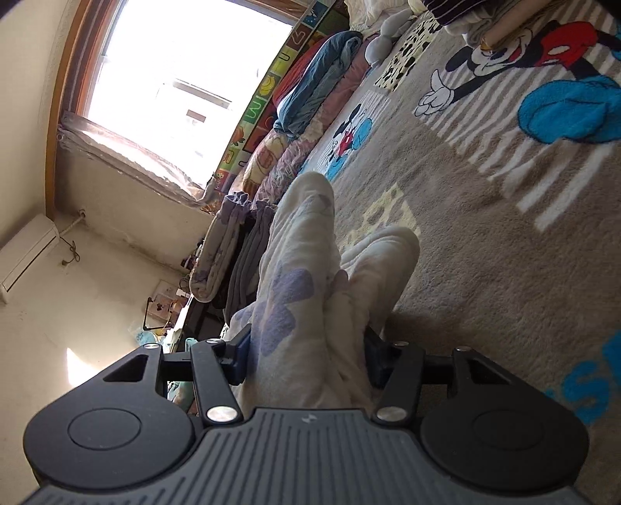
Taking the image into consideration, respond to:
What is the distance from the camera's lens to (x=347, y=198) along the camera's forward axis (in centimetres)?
47.3

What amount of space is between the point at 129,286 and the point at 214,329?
823 millimetres

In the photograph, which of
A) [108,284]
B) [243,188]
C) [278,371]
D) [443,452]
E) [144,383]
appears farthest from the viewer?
[108,284]

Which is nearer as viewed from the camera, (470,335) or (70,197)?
(470,335)

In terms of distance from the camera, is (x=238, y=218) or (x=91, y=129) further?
(x=91, y=129)

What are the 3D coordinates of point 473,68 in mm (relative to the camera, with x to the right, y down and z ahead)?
(208, -242, 256)

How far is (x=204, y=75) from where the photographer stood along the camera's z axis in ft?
4.89

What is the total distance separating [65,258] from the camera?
1.80 m

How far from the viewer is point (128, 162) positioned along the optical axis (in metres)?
1.61

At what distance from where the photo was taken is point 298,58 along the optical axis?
131.2cm

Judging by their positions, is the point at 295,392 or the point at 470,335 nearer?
the point at 295,392

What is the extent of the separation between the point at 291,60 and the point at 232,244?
1296mm

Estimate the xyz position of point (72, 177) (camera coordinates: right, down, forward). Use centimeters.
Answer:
(-204.7, -74.1, 182.9)

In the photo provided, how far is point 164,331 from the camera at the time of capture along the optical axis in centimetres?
179.0

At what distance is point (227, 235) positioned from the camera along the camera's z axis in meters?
0.60

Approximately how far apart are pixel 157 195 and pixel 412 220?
2.11 metres

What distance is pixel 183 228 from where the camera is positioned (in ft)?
6.98

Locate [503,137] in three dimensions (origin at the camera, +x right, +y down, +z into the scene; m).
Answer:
(0.165, -0.104, 0.184)

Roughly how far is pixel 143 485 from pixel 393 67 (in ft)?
2.69

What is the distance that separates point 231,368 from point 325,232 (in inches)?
2.74

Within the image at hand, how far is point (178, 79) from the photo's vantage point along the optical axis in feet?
4.90

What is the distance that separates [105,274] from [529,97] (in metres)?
2.60

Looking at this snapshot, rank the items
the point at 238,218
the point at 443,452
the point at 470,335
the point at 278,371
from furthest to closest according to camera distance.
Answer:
the point at 238,218, the point at 470,335, the point at 278,371, the point at 443,452
